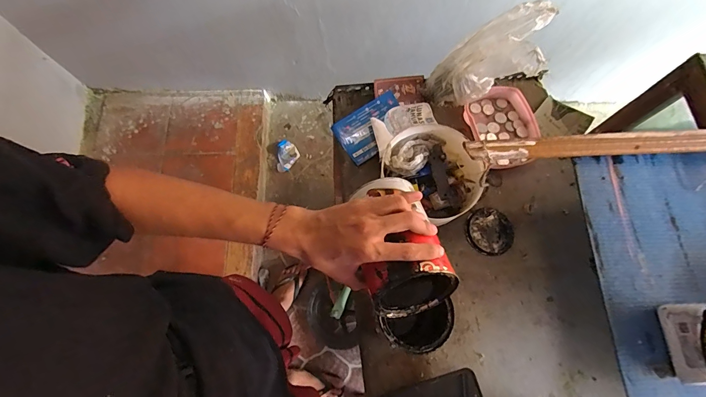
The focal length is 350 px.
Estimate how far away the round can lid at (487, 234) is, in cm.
63.0
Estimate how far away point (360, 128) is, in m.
0.677
